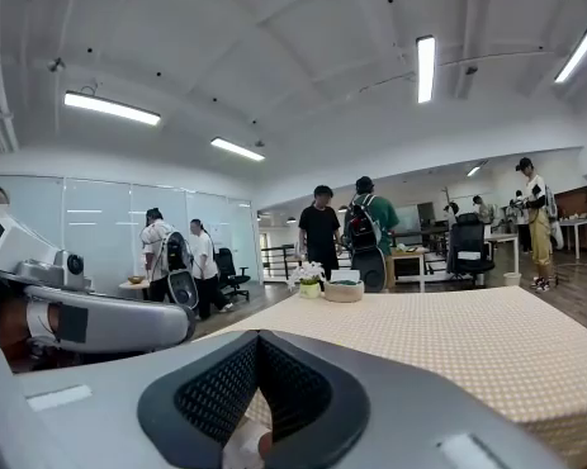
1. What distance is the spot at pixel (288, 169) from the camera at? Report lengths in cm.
478.4 centimeters
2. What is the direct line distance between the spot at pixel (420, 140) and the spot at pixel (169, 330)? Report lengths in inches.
176.0 inches
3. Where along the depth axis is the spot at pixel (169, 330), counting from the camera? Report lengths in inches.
3.4 inches
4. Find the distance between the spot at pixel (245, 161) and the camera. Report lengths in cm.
504.0 centimeters
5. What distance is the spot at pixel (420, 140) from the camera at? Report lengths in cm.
325.7 centimeters
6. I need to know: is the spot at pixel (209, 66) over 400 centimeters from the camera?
nope
